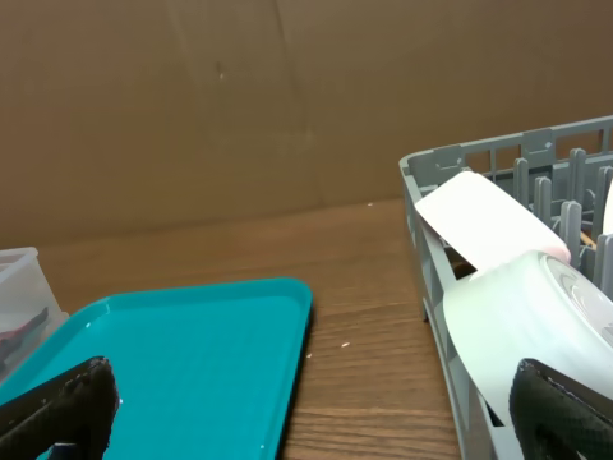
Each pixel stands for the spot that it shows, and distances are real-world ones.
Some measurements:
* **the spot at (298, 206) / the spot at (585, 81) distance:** 41.4 cm
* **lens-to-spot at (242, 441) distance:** 30.0 cm
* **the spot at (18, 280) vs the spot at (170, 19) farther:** the spot at (170, 19)
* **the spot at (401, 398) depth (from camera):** 30.5 cm
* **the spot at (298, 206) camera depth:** 65.6 cm
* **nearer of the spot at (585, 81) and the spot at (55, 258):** the spot at (585, 81)
